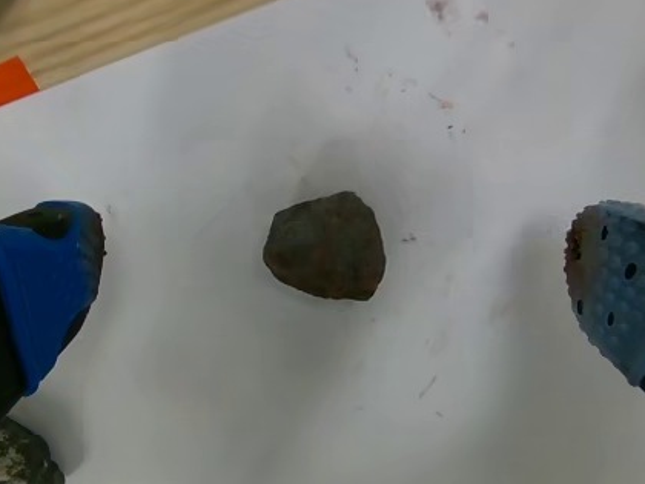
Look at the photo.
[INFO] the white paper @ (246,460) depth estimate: 0.164 m
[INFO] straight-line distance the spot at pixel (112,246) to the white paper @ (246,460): 0.069 m
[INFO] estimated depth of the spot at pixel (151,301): 0.144 m
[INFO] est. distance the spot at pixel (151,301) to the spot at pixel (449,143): 0.078 m
